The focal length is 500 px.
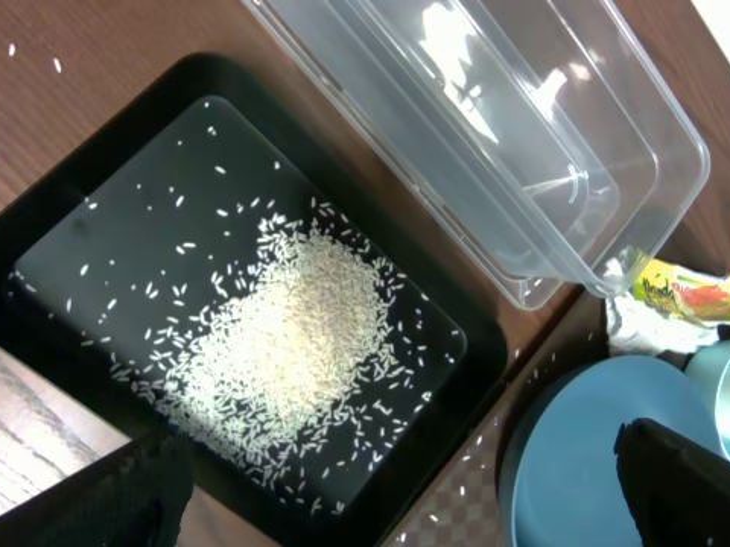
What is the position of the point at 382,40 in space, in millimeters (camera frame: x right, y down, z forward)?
(9, -111, 234)

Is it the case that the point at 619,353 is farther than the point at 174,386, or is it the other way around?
the point at 619,353

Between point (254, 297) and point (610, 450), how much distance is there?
1.030 feet

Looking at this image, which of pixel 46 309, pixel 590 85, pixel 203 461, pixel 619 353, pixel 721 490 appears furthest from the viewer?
pixel 619 353

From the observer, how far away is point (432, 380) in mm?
351

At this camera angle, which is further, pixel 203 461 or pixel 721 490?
pixel 203 461

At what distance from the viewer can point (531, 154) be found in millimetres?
378

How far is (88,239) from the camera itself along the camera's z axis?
0.948ft

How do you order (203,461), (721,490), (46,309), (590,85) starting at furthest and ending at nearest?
1. (590,85)
2. (203,461)
3. (46,309)
4. (721,490)

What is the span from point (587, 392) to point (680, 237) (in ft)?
0.574

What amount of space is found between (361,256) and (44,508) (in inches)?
10.78

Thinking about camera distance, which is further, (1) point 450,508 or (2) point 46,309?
(1) point 450,508

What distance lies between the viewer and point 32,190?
0.912ft

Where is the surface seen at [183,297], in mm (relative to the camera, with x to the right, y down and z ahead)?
(-108, 14, 303)

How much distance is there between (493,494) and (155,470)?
333 mm

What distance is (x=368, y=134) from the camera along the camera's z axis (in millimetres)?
338

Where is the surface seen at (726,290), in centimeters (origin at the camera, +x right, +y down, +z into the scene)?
(31.9, 1.5, 41.1)

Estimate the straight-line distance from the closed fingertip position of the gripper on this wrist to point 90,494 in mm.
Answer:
50

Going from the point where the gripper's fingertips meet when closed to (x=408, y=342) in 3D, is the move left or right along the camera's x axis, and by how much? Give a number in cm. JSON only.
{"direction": "right", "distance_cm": 2.5}

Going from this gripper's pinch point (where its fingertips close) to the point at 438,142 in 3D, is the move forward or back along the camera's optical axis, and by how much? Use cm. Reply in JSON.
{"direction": "forward", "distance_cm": 18.4}

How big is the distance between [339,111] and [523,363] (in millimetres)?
231

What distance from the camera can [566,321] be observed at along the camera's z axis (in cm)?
38.4

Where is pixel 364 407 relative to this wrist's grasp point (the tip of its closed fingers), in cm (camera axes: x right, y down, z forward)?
(-0.6, 5.7, 24.0)

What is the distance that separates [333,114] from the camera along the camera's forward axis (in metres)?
0.333

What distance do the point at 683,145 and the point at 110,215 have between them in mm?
356

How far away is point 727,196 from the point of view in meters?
0.452

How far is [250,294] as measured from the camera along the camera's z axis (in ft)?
1.029
